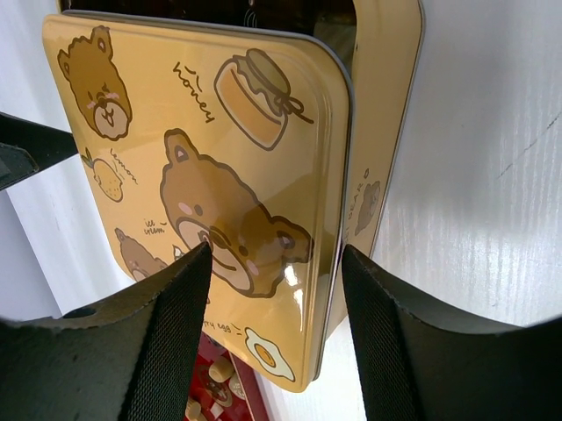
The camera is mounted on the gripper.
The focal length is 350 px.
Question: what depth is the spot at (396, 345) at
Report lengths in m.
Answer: 0.079 m

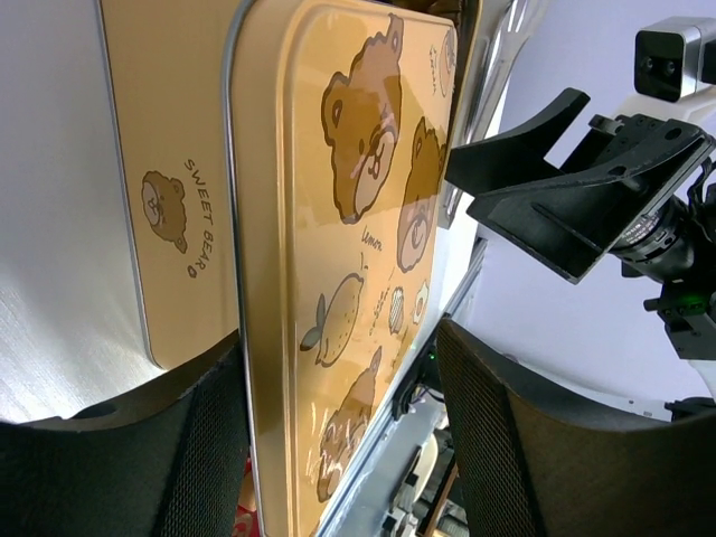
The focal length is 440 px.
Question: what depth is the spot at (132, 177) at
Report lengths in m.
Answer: 0.141 m

